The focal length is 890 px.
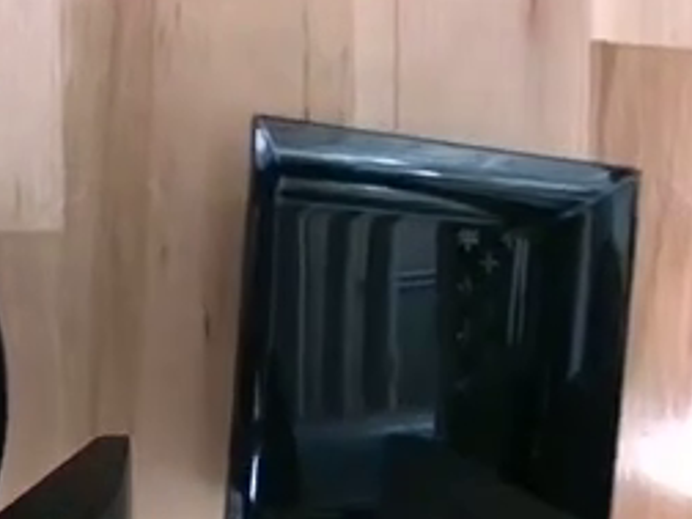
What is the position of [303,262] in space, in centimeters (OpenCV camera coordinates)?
(-0.6, 0.0, 12.3)

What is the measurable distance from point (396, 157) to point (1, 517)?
0.071 m

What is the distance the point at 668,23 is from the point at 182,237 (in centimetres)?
9.3

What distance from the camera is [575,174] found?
0.135 metres

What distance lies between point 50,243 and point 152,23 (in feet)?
0.107

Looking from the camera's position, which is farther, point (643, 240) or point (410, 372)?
point (643, 240)

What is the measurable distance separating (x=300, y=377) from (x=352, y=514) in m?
0.021

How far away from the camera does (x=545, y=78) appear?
0.492ft

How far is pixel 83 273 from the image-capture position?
4.48 inches

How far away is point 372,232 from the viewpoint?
12.6 centimetres

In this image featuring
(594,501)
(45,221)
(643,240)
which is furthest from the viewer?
(643,240)

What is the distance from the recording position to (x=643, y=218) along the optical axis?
0.524ft

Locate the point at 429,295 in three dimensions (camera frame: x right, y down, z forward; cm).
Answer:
(1.1, 0.5, 13.0)

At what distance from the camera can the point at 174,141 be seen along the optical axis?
0.394ft

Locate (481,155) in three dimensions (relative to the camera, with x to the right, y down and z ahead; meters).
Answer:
(0.018, -0.014, 0.129)

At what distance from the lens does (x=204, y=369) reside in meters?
0.121

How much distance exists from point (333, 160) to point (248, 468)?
43mm

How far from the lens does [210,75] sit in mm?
123

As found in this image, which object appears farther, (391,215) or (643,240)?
(643,240)

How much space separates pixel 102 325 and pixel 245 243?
0.074ft

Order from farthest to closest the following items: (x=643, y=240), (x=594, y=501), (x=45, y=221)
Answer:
(x=643, y=240)
(x=594, y=501)
(x=45, y=221)

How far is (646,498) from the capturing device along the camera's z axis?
0.524 feet

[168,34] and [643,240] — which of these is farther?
[643,240]
